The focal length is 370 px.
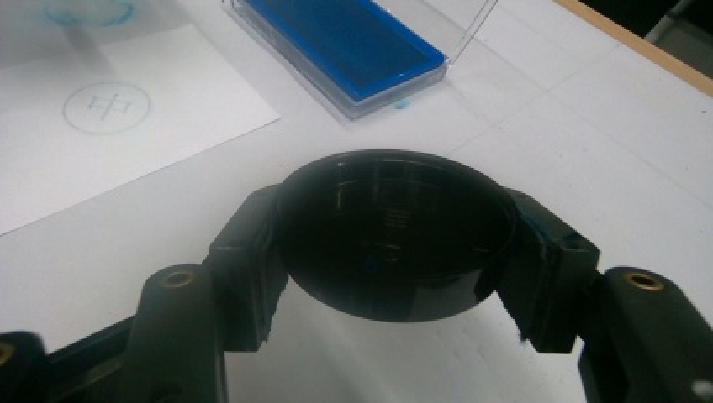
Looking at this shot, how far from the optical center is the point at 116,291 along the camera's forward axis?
5.48 inches

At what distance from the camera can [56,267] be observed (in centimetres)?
14.0

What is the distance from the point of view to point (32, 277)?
0.14 metres

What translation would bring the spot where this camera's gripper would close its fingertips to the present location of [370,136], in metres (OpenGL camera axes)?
(0.000, 0.044, -0.100)

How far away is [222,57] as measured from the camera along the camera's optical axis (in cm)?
22.8

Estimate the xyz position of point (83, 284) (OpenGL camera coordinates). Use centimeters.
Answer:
(-10.4, -3.2, -13.8)

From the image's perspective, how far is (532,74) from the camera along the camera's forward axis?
286 mm

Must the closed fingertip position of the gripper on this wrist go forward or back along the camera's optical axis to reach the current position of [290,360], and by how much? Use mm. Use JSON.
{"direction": "forward", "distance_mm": 24}

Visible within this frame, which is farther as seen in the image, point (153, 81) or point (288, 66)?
point (288, 66)

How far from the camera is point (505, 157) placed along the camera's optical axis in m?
0.22

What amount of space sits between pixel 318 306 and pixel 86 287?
0.290 feet

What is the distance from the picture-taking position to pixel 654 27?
1287 mm

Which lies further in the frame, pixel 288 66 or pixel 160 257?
pixel 288 66

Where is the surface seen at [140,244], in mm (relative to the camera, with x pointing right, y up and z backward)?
(-90, -18, -151)

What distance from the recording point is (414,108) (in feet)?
0.77

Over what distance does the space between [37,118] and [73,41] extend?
6.5cm

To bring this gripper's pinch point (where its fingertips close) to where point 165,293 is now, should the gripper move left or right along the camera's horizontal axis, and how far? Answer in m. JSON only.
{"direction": "left", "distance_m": 0.042}

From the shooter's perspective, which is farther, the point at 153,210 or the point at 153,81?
the point at 153,81

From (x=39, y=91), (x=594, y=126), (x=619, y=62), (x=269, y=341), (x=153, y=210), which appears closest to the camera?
(x=269, y=341)

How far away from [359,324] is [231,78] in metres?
0.16

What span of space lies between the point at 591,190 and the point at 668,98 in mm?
166

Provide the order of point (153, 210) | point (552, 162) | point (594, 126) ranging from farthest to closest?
point (594, 126) > point (552, 162) > point (153, 210)

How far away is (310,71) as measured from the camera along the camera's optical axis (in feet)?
0.74

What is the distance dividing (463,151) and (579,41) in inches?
8.61

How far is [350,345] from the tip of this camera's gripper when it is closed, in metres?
0.06

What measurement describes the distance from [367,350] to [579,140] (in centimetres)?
20.8

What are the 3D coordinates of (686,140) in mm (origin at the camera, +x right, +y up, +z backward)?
(249, 46, -273)
